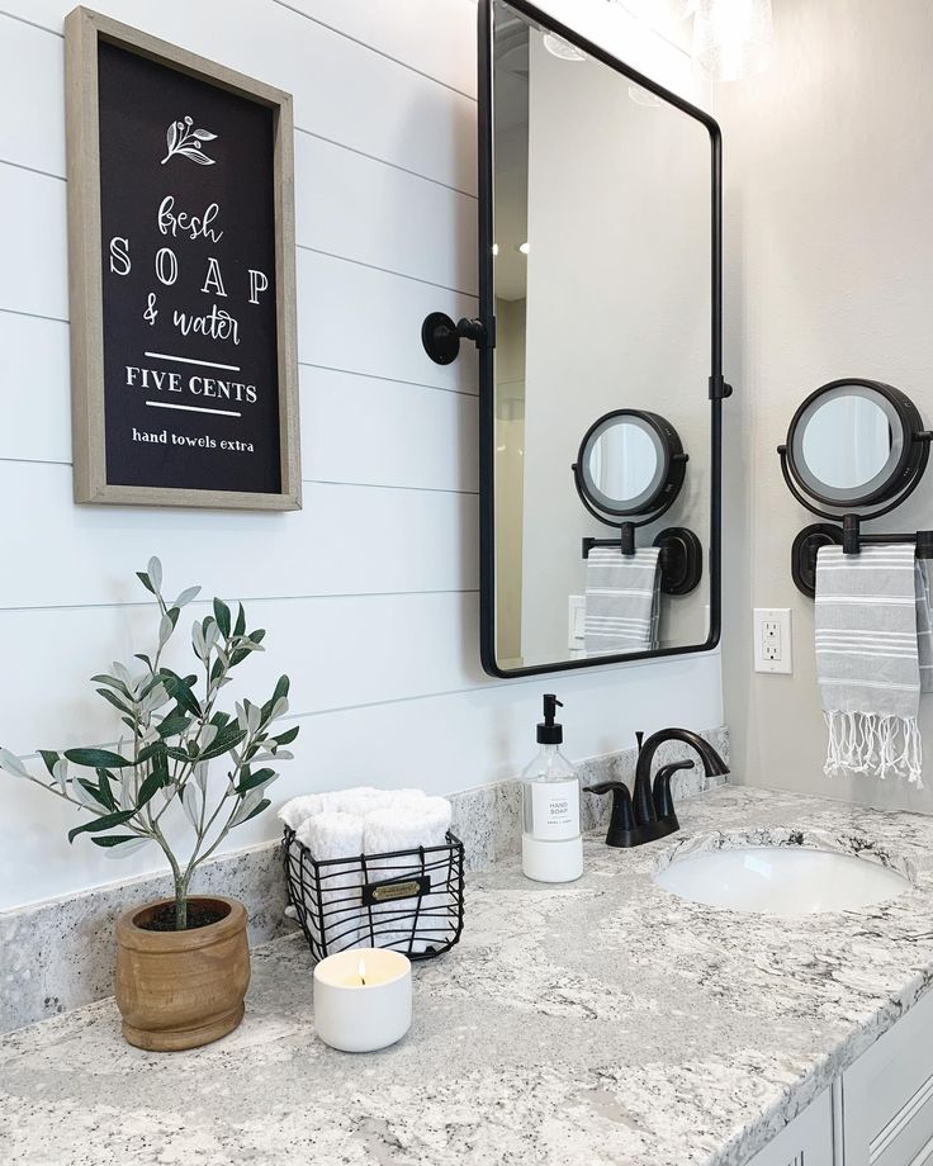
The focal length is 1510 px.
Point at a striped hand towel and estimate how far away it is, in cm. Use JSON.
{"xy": [870, 660], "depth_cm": 201.6}
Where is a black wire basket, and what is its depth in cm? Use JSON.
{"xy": [378, 899], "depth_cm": 151.0}
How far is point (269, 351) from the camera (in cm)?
160.8
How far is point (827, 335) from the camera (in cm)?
211.8
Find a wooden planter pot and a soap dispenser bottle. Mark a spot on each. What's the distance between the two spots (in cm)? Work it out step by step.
Wooden planter pot: pixel (181, 977), depth ≈ 137.4 cm
Soap dispenser bottle: pixel (552, 809), depth ≈ 175.5 cm
Difference in the image plane ≈ 37.0 cm
Depth difference = 175.5 − 137.4 = 38.1 cm
Total distance = √(difference in the image plane² + depth difference²) = √(37.0² + 38.1²) = 53.1 cm
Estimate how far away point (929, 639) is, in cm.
199.8
